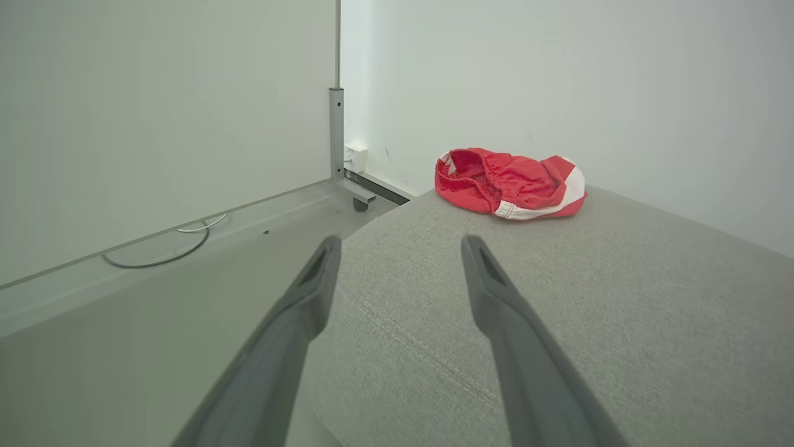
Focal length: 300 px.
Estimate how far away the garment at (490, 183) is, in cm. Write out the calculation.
Real size ≈ 21.4 cm
Endpoints: (434, 178), (585, 192)
Apparent size = √((585 − 434)² + (192 − 178)²) = 152 px
Distance from the camera = focal length × real size / apparent size = 300 × 21.4 / 152 = 42.2 cm
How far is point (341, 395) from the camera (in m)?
0.30
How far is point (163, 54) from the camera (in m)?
0.57
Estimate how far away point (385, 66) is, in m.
0.93
